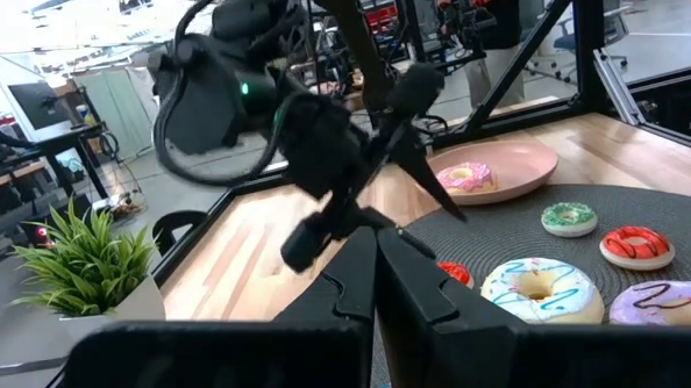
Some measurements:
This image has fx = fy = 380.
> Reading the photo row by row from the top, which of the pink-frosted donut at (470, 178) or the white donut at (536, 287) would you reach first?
The pink-frosted donut.
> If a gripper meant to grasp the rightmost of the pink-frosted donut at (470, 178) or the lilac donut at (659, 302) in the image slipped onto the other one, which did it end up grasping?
The pink-frosted donut.
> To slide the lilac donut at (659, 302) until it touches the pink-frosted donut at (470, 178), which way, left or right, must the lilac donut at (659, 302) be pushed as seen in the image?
Left.
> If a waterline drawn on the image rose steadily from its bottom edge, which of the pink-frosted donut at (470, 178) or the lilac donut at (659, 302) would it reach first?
The lilac donut.
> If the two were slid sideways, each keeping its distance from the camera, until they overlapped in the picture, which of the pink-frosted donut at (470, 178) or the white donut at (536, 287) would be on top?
The white donut.
